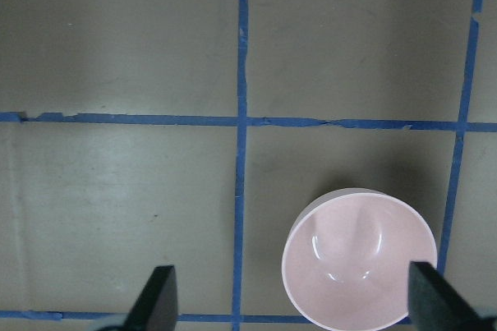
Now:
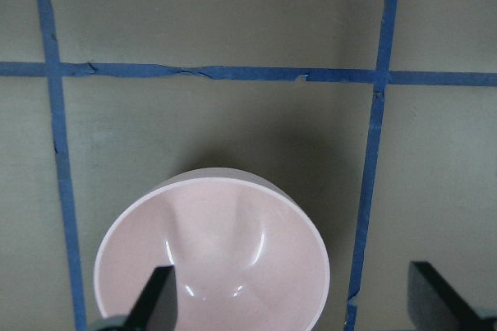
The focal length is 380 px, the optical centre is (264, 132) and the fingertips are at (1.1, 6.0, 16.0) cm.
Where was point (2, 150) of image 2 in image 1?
[201, 176]
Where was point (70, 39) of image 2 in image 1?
[255, 102]
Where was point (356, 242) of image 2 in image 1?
[441, 246]
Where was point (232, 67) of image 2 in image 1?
[359, 120]
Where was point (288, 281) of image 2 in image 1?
[401, 269]
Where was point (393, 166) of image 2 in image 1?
[469, 189]
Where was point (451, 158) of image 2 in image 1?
out of view
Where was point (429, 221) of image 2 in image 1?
[495, 230]
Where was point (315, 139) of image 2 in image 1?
[414, 169]
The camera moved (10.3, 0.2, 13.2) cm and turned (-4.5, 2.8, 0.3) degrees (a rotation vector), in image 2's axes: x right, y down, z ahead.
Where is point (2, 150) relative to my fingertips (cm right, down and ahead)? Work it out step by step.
Same point in image 1: (201, 176)
Lens distortion: small
With the camera's turn undone = (201, 176) rotated by (4.5, -2.8, -0.3) degrees = (182, 147)
Parallax in x = 182 - 2 = 180 px
Pixels from centre = 182 - 264 = -82 px
Depth = (focal length × move right - pixels from centre × move ahead) / parallax = (380 × 10.3 - (-82) × 13.2) / 180 = (3914 - (-1082.4)) / 180 = 4996.4 / 180 = 27.8 cm
Right of the camera = (x - centre x) × depth / focal length = (2 - 264) × 27.8 / 380 = -19.2 cm
Down from the camera = (y - centre y) × depth / focal length = (150 - 132) × 27.8 / 380 = 1.3 cm
Offset = (right, down, depth) - fingertips = (-19.2, 1.3, 27.8) - (1.1, 6.0, 16.0) = (-20.3, -4.7, 11.8) cm
Would closing now pinch that exact spot? no
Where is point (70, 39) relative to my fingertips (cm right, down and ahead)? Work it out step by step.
Same point in image 1: (255, 102)
Lens distortion: small
With the camera's turn undone = (255, 102) rotated by (4.5, -2.8, -0.3) degrees = (236, 72)
Parallax in x = 236 - 70 = 166 px
Pixels from centre = 236 - 264 = -28 px
Depth = (focal length × move right - pixels from centre × move ahead) / parallax = (380 × 10.3 - (-28) × 13.2) / 166 = (3914 - (-369.6)) / 166 = 4283.6 / 166 = 25.8 cm
Right of the camera = (x - centre x) × depth / focal length = (70 - 264) × 25.8 / 380 = -13.2 cm
Down from the camera = (y - centre y) × depth / focal length = (39 - 132) × 25.8 / 380 = -6.3 cm
Offset = (right, down, depth) - fingertips = (-13.2, -6.3, 25.8) - (1.1, 6.0, 16.0) = (-14.3, -12.3, 9.8) cm
Would closing now pinch that exact spot? no
